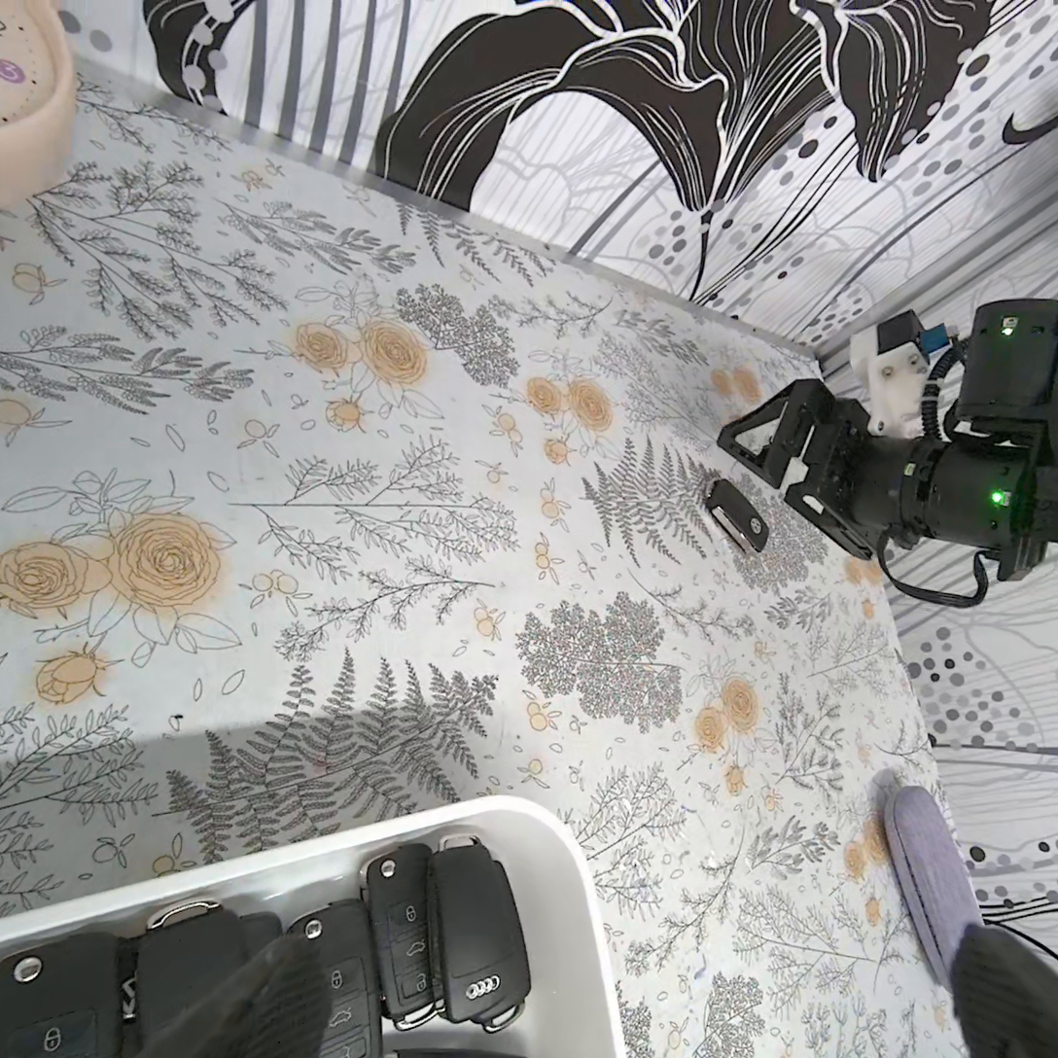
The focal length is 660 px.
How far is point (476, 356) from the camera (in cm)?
43.9
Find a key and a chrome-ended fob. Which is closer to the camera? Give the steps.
Key: at (50, 1003), depth ≈ 20.6 cm
Chrome-ended fob: at (477, 945), depth ≈ 29.1 cm
Comparison: 20.6 < 29.1
Closer to the camera: key
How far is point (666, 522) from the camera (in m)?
0.514
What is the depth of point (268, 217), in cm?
37.1
